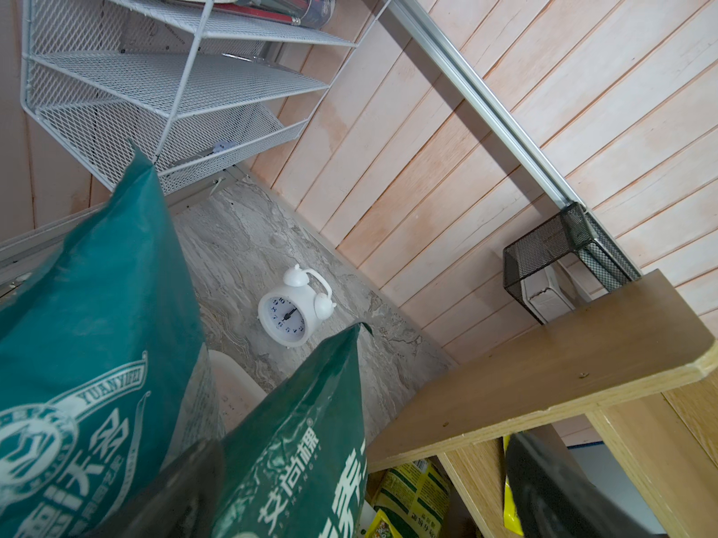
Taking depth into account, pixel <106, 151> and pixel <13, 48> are 3.3 in apart.
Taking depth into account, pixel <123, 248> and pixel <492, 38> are 20.4 in apart.
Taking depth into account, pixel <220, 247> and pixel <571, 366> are 18.8 in apart.
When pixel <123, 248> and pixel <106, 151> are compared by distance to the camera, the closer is pixel <123, 248>.
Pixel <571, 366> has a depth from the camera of 10.6 in.
